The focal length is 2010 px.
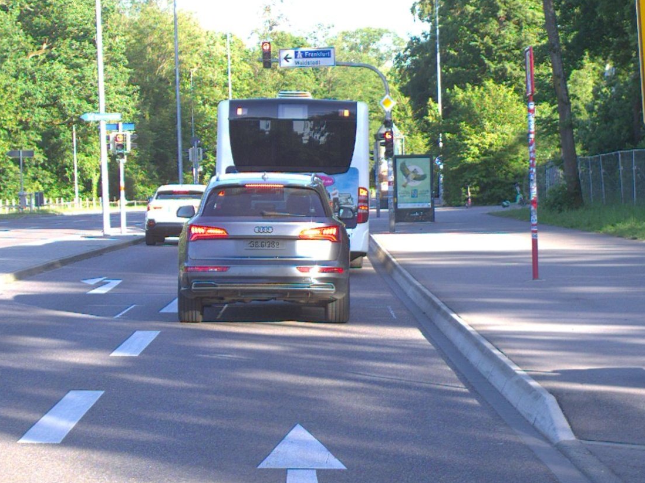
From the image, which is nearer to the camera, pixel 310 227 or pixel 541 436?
pixel 541 436

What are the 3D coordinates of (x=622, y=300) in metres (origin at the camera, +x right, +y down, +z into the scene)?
(3.25, 0.64, 21.88)

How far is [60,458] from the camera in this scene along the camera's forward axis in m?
11.1

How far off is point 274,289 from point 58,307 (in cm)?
379

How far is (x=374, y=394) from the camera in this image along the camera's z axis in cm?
1479

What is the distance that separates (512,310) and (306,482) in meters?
10.6

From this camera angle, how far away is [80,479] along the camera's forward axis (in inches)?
409

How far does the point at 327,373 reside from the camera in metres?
16.2

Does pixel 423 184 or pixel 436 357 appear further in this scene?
pixel 423 184

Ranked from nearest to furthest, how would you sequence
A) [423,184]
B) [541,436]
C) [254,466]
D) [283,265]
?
[254,466], [541,436], [283,265], [423,184]

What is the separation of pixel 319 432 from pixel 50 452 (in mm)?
1842

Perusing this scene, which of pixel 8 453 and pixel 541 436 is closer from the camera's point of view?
pixel 8 453

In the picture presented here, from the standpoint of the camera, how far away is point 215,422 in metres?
12.9

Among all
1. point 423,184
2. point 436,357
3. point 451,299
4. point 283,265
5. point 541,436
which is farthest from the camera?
point 423,184

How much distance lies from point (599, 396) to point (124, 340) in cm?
735

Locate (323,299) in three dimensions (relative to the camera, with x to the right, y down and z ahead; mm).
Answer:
(10, 617, 21685)

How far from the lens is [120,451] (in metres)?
11.5

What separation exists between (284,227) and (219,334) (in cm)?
155

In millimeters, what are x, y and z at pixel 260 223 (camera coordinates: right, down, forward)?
(-646, -189, 21131)

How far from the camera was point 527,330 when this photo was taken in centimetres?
1820

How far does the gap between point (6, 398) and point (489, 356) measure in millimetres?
4898

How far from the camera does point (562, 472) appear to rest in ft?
35.8

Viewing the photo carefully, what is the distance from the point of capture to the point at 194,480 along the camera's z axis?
1038 centimetres
